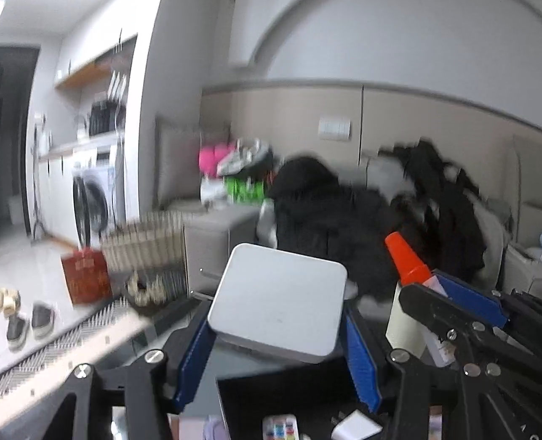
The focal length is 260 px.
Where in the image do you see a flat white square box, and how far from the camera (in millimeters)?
[280, 300], 104 millimeters

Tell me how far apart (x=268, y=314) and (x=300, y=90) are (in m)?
1.494

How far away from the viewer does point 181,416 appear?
0.749 ft

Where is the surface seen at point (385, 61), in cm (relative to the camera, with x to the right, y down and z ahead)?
(63.7, -91.4, 116.2)

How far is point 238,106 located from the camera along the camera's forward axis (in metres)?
1.504

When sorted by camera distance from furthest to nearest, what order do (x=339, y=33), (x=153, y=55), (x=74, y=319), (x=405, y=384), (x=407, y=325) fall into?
(x=339, y=33), (x=153, y=55), (x=74, y=319), (x=407, y=325), (x=405, y=384)

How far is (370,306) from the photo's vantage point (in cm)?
66.8

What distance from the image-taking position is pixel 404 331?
31.7cm

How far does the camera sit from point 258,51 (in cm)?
139.2

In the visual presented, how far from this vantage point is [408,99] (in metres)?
1.150

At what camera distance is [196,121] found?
158.1cm

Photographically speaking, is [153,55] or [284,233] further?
[153,55]

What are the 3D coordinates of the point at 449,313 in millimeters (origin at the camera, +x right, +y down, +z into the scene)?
(80, 40, 90)

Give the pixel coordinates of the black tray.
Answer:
(233, 422)

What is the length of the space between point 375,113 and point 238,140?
814 millimetres

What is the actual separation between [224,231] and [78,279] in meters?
0.932

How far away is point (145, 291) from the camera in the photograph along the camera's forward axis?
1009mm

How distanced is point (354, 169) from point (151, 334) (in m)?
1.106

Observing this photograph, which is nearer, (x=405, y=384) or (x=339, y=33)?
(x=405, y=384)

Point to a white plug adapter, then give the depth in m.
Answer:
[353, 428], 0.197 m
